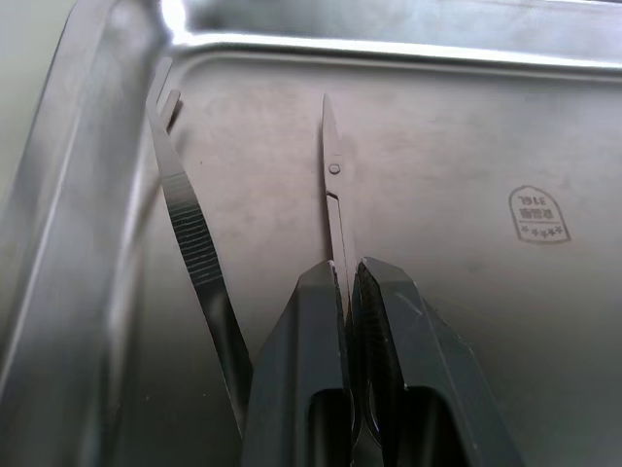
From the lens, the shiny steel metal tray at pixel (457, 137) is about 5.3 in away.
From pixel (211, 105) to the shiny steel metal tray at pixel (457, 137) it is 3.4 in.
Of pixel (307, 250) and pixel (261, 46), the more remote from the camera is pixel (261, 46).
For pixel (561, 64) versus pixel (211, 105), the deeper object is pixel (561, 64).
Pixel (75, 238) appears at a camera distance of 3.6 in.
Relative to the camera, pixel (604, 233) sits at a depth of 4.8 in.
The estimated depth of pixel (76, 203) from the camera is 3.7 in.
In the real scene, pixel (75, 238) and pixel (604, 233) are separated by 6.1 in, point to point.
